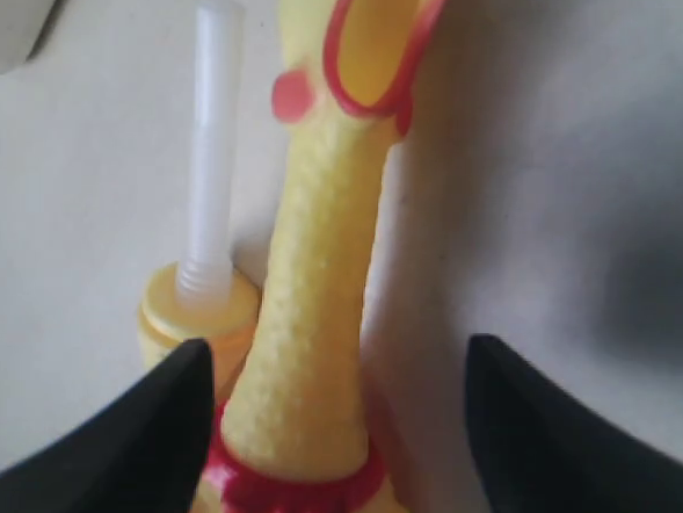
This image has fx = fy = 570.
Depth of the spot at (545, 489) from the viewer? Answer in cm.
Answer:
8.2 cm
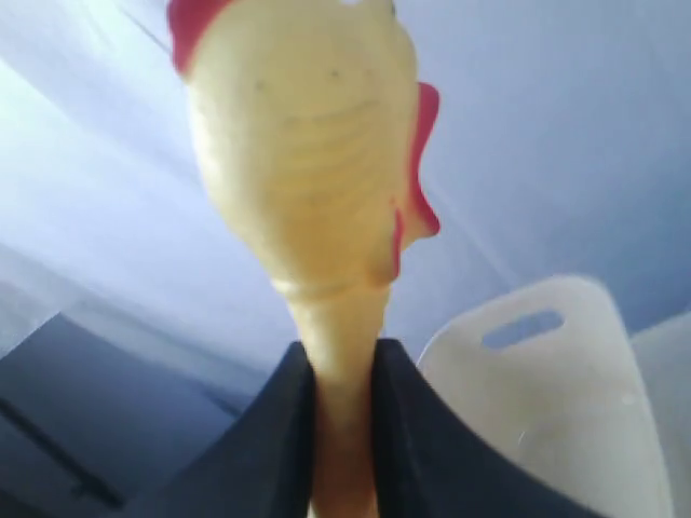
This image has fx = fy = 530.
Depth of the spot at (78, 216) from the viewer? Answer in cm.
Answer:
72.1 cm
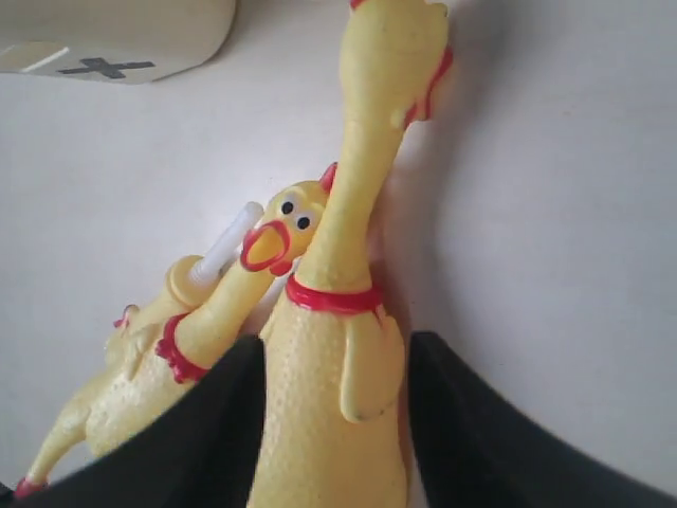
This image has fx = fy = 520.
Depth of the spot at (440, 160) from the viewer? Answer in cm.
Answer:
25.7 cm
